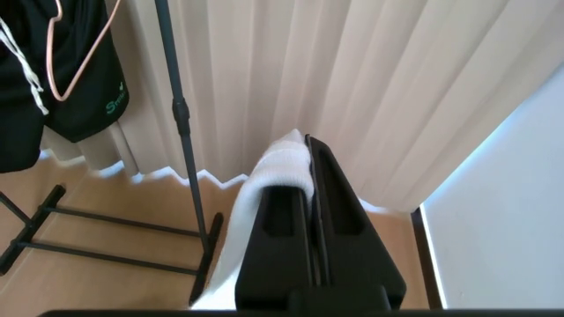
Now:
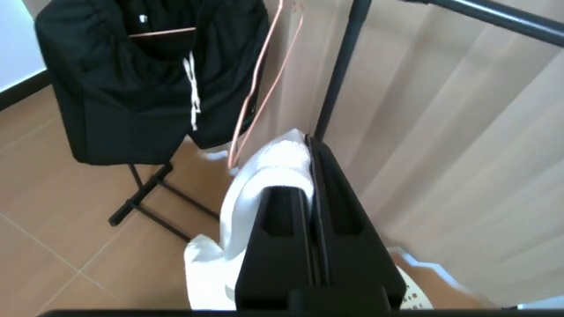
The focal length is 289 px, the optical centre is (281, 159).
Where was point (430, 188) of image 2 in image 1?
[320, 125]
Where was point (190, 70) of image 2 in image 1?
[10, 41]
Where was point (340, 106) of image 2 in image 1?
[214, 67]
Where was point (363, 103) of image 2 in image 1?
[234, 59]
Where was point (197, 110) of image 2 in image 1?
[39, 88]
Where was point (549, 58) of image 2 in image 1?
out of view
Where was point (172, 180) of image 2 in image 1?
[67, 204]
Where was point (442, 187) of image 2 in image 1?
[329, 120]
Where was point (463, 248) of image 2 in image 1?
[367, 173]
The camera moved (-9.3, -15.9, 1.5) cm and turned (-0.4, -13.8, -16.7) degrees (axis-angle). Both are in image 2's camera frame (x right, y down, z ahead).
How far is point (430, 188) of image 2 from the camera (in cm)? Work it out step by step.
Same point in image 1: (320, 125)
Lens distortion: small
Without the rotation = (320, 125) rotated by (0.4, 13.8, 16.7) degrees = (403, 145)
Parallax in y = 145 - 188 = -43 px
Pixels from centre = 145 - 159 = -14 px
Depth = (focal length × move down - pixels from centre × move ahead) / parallax = (289 × (-15.9) - (-14) × 1.5) / (-43) = (-4595.1 - (-21)) / (-43) = -4574.1 / (-43) = 106.4 cm
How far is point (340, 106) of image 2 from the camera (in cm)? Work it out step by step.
Same point in image 1: (214, 67)
Lens distortion: small
Without the rotation = (214, 67) rotated by (0.4, 13.8, 16.7) degrees = (313, 61)
Parallax in y = 61 - 106 = -45 px
Pixels from centre = 61 - 159 = -98 px
Depth = (focal length × move down - pixels from centre × move ahead) / parallax = (289 × (-15.9) - (-98) × 1.5) / (-45) = (-4595.1 - (-147)) / (-45) = -4448.1 / (-45) = 98.8 cm
